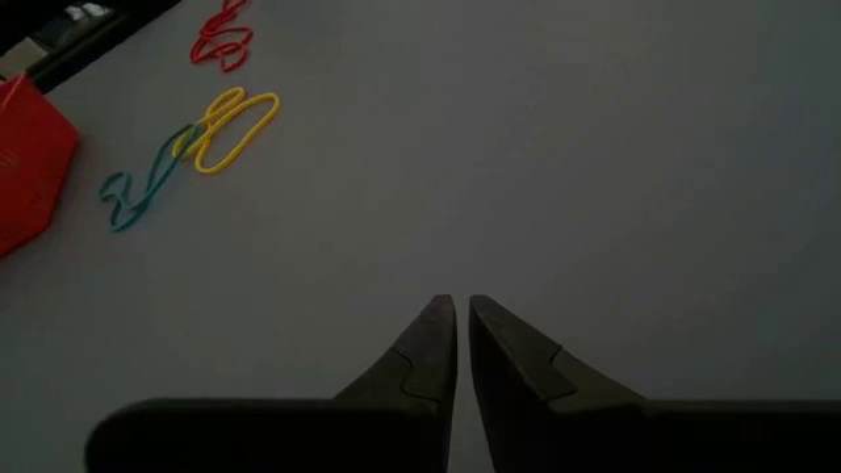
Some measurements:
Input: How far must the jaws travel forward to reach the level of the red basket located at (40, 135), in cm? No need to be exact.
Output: 24 centimeters
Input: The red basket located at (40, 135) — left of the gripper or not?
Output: Yep
